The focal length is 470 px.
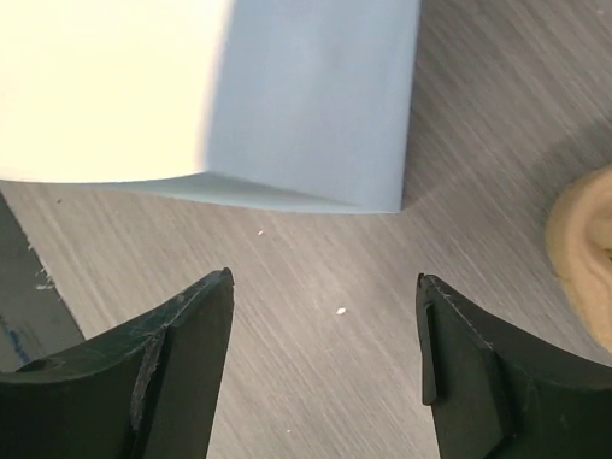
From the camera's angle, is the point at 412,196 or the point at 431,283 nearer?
the point at 431,283

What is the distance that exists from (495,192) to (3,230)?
394 millimetres

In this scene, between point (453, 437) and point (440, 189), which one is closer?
point (453, 437)

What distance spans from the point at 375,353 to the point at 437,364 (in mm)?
213

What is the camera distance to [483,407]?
81 millimetres

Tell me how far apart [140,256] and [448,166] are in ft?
0.788

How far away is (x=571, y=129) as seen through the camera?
0.940 feet

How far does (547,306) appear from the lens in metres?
0.292

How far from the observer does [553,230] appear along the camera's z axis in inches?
9.31

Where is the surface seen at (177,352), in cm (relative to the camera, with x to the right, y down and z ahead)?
(-2.6, 2.5, 9.8)

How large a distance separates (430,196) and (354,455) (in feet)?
0.615

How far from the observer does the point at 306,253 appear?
335 millimetres

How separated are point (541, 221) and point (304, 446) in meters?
0.226

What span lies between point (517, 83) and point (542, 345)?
0.255m

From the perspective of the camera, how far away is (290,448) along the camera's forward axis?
0.341 meters

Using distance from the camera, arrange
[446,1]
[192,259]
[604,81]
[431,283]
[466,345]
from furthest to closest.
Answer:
[192,259]
[446,1]
[604,81]
[431,283]
[466,345]

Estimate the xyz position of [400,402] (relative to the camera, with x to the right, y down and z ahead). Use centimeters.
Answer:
(6.5, 11.8, 31.8)

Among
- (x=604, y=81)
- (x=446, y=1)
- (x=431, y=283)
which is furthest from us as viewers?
(x=446, y=1)

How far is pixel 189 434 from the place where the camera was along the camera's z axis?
0.107 m

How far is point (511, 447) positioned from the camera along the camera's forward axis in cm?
7.0

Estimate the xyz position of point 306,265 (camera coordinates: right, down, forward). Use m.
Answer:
(0.001, 0.026, 0.336)

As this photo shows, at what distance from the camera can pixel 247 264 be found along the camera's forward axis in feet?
1.142
